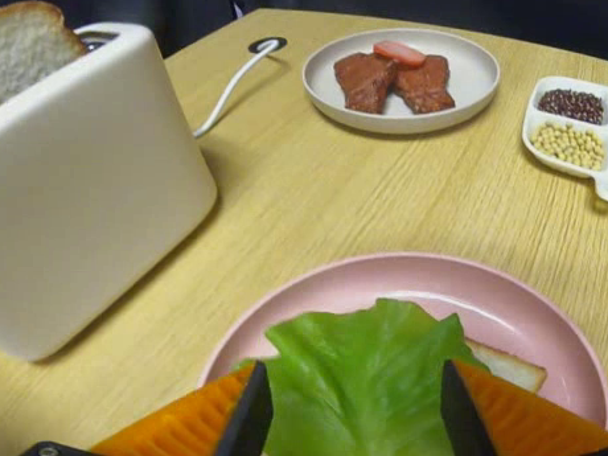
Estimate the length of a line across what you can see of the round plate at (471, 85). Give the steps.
Physical size ≈ 20.8 cm
Opposite edges: (304, 81), (497, 81)
Size in the image = 497 - 304 = 193 px
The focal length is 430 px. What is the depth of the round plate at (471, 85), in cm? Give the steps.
Depth = focal length * physical size / size in the image = 430 * 20.8 / 193 = 46.3 cm
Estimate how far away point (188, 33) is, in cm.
94.2
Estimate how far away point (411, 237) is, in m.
0.300
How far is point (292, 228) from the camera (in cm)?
31.5
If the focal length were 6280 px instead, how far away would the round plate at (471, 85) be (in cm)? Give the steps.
Depth = focal length * physical size / size in the image = 6280 * 20.8 / 193 = 676.8 cm
